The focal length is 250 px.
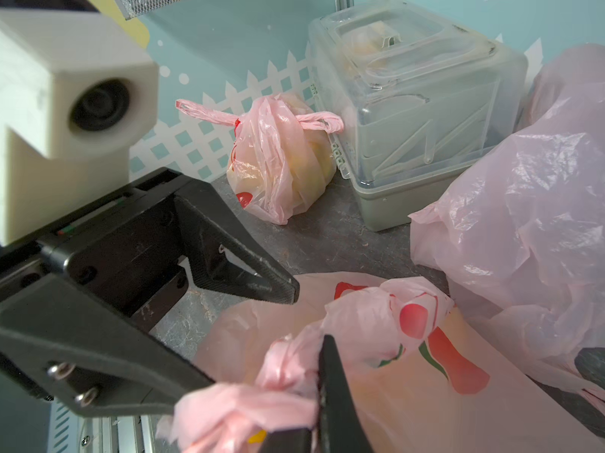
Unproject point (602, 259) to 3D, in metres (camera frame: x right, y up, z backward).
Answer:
(0.234, -0.024, -0.190)

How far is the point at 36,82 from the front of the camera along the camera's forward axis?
0.203 feet

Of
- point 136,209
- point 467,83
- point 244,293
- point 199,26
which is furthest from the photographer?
point 199,26

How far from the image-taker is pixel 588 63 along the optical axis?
0.25 metres

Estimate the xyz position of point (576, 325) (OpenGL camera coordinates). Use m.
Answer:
(0.232, -0.078, -0.208)

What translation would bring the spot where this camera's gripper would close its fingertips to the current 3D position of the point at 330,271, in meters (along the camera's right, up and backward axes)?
(0.041, -0.019, -0.313)

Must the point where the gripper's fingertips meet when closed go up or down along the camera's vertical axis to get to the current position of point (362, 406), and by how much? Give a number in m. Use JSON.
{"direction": "down", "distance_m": 0.082}

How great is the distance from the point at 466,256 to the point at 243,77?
622 millimetres

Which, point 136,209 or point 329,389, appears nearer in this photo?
point 329,389

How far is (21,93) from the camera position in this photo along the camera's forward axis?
0.07m

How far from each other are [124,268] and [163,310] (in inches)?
1.47

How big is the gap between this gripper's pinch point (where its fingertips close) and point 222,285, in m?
0.09

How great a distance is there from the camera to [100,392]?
111 mm

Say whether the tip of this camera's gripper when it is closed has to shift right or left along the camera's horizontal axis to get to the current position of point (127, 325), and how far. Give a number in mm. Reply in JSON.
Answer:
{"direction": "left", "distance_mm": 65}

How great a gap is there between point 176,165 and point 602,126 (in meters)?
0.73

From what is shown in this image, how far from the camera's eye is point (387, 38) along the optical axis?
0.38 meters

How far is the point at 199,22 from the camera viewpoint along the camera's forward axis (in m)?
0.53

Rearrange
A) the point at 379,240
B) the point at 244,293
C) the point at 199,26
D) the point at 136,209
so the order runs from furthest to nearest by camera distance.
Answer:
1. the point at 199,26
2. the point at 379,240
3. the point at 244,293
4. the point at 136,209

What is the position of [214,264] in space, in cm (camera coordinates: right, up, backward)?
(-5.6, -2.2, -16.5)

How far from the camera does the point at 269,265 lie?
0.452ft

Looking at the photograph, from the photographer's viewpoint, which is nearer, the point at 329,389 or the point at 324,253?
the point at 329,389

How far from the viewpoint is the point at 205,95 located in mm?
609

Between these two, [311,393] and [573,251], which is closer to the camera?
[311,393]

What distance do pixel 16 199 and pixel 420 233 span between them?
1.098 feet

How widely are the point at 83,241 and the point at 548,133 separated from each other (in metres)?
0.34

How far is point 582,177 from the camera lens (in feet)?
0.64
